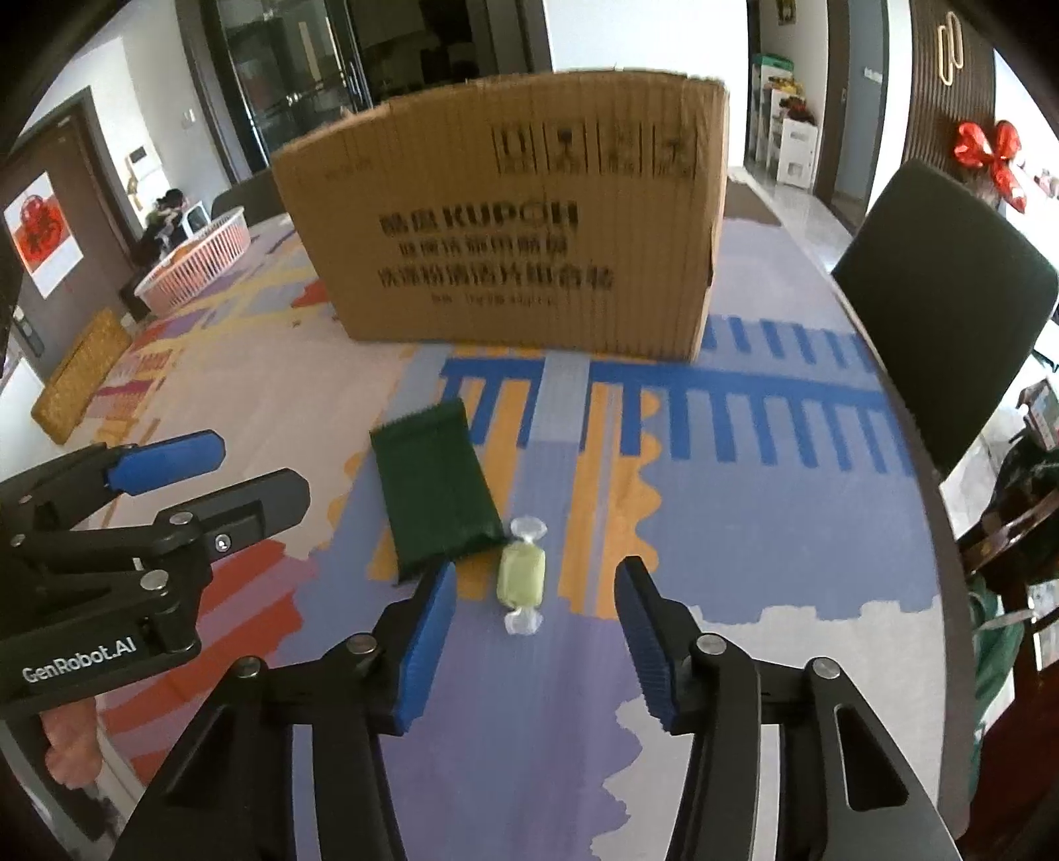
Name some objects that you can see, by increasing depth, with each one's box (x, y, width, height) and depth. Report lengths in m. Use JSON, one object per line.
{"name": "green wrapped candy", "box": [497, 517, 50, 117], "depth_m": 0.148}
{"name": "brown cardboard box", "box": [273, 72, 455, 288], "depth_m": 0.150}
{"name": "dark green packet", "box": [371, 399, 135, 183], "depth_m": 0.172}
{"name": "dark green chair", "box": [210, 168, 76, 59], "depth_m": 0.629}

